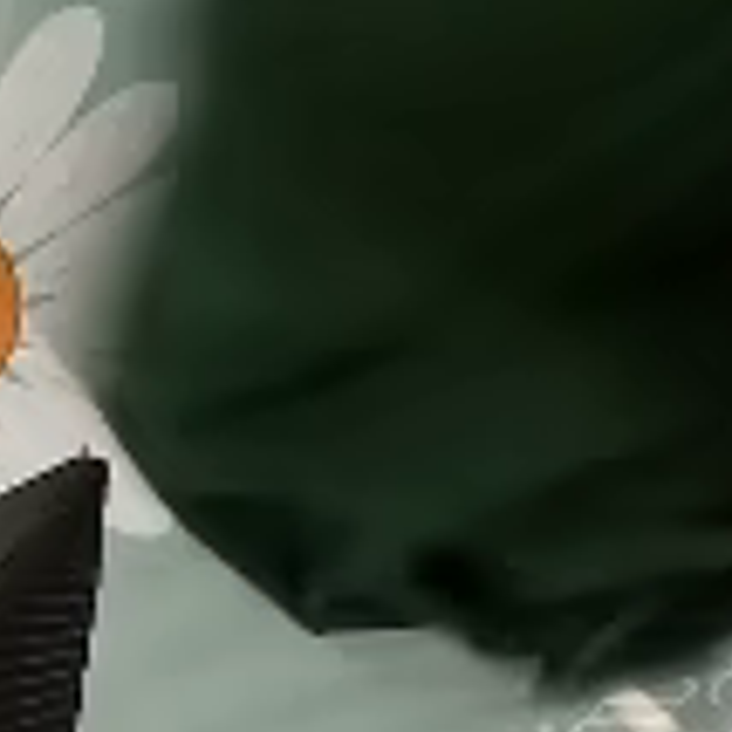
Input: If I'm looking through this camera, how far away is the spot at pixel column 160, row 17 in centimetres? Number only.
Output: 29.4
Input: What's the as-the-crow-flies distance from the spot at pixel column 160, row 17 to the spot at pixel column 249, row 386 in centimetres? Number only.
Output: 6.9
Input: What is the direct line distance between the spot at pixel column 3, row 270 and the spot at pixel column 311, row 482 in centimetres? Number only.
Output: 6.8
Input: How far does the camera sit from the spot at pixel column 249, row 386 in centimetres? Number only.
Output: 30.6
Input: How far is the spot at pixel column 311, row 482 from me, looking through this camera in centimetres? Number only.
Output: 31.0
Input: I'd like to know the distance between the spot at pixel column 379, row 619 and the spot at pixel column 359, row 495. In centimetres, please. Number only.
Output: 2.6
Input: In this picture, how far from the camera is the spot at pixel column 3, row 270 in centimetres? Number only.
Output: 28.9
